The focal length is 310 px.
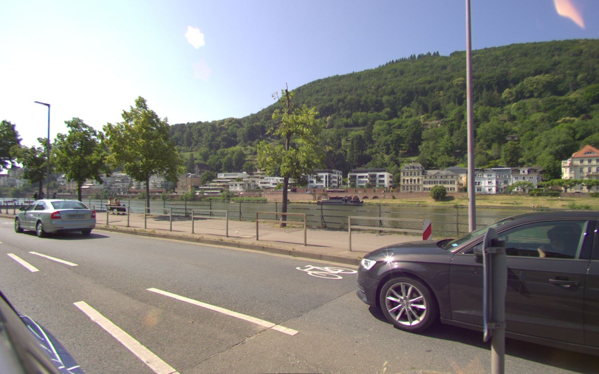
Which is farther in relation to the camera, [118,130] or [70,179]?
[70,179]

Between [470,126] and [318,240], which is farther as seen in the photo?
[318,240]

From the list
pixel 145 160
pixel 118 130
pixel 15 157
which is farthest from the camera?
pixel 15 157

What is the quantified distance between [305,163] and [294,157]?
2.66 ft

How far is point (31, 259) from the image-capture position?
795 cm

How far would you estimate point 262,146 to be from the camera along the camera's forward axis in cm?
1497

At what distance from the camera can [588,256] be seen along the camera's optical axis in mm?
3029

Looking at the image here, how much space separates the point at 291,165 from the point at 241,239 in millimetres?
3752

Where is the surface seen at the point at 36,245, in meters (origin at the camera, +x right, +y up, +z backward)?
(-9.04, -2.02, -10.88)

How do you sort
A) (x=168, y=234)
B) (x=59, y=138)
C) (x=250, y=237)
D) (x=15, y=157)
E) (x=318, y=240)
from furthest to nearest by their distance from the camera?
(x=15, y=157), (x=59, y=138), (x=168, y=234), (x=250, y=237), (x=318, y=240)

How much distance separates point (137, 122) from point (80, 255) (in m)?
14.2

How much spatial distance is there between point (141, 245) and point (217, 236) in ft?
9.21

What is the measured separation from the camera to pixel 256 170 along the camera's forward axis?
14.4 metres

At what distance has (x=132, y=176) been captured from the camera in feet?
66.3

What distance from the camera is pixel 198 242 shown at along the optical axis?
11.0 m

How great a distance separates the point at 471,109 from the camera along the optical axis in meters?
6.58

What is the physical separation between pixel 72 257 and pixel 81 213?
169 inches

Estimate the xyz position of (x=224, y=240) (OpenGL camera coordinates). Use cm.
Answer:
(-253, -192, -1121)

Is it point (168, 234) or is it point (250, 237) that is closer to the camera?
point (250, 237)

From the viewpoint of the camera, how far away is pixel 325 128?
501 inches

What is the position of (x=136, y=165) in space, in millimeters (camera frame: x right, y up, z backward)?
(-11197, 1407, -22010)

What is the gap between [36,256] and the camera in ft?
28.1

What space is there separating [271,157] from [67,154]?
79.6 ft
